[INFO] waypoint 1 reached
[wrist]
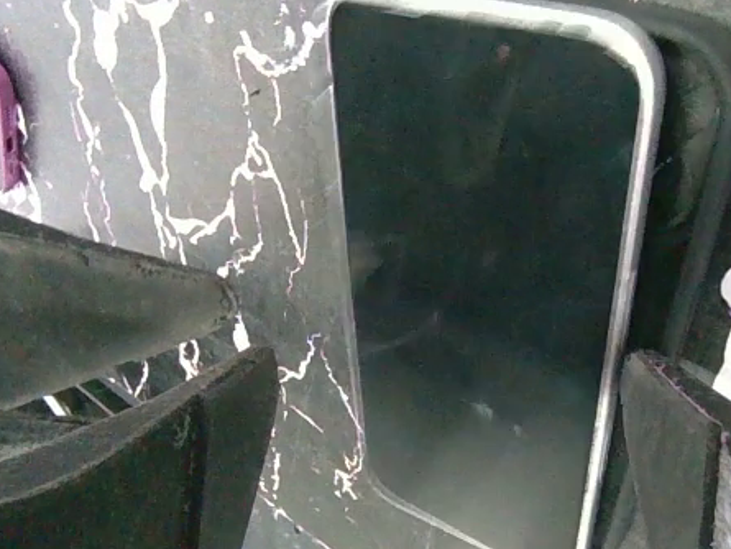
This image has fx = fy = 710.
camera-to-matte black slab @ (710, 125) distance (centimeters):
11.3
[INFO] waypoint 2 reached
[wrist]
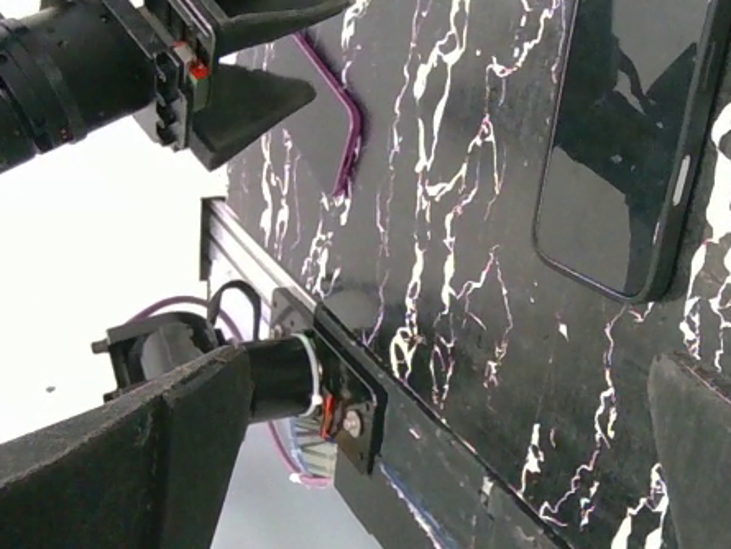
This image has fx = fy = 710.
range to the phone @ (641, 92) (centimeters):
25.8
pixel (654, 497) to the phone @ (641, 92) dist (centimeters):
16.3
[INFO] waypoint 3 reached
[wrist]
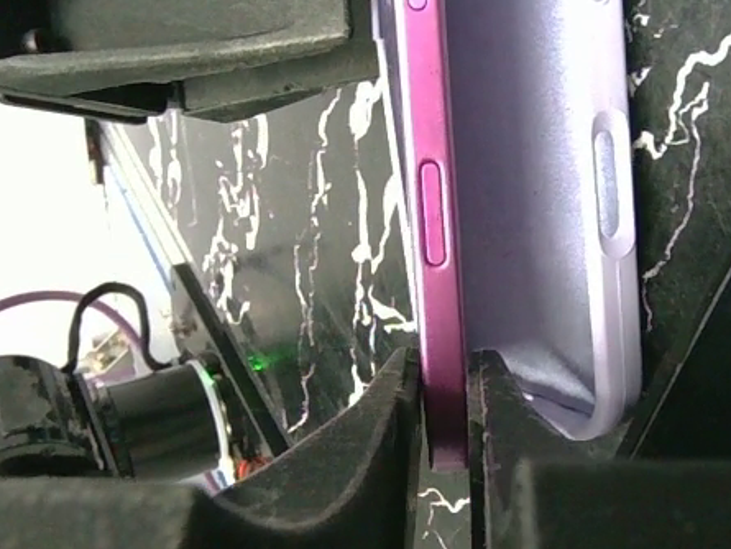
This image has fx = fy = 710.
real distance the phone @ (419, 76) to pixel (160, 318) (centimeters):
46.1
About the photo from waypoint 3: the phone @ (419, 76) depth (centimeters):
11.6
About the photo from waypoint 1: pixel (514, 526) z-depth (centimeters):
18.8
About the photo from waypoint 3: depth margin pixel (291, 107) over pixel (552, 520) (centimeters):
23.7
